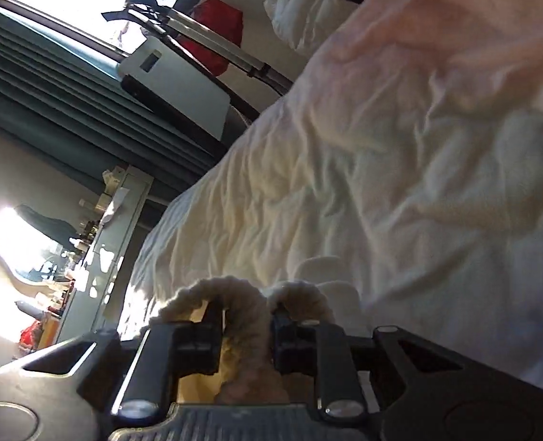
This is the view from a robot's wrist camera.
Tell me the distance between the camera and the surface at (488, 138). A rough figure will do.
around 0.19m
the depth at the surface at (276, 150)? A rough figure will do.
around 0.42m
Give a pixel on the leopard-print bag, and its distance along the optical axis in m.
I can't answer that: there isn't a leopard-print bag in the photo.
